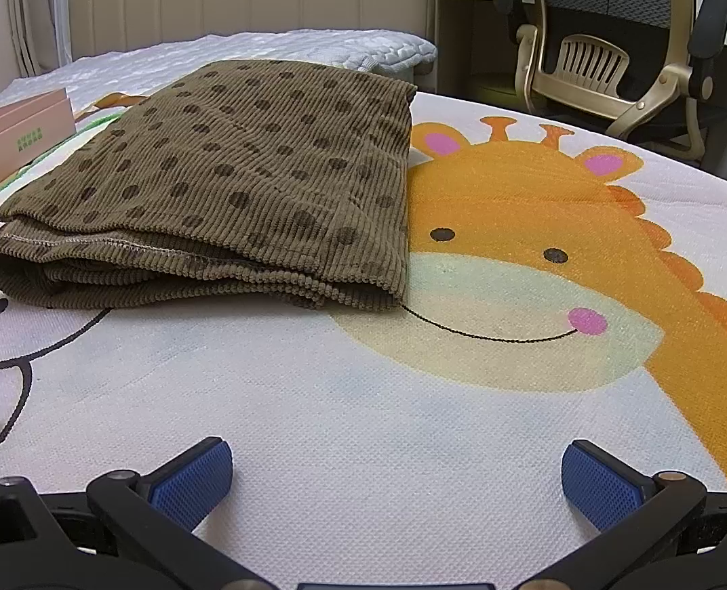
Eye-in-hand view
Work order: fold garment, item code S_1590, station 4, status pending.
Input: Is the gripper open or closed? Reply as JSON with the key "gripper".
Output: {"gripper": "open"}
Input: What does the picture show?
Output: A gripper faces a folded brown polka-dot cloth lying on a white surface printed with a cartoon giraffe.
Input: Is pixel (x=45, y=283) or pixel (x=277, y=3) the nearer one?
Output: pixel (x=45, y=283)
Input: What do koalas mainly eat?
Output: Koalas mainly eat eucalyptus leaves.
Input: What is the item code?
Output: The item code is S_1590.
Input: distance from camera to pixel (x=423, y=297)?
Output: 8.8 in
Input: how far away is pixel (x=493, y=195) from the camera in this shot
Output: 11.7 in
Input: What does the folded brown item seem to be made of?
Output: It seems to be made of ribbed corduroy fabric.
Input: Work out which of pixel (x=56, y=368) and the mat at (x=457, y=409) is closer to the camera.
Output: the mat at (x=457, y=409)
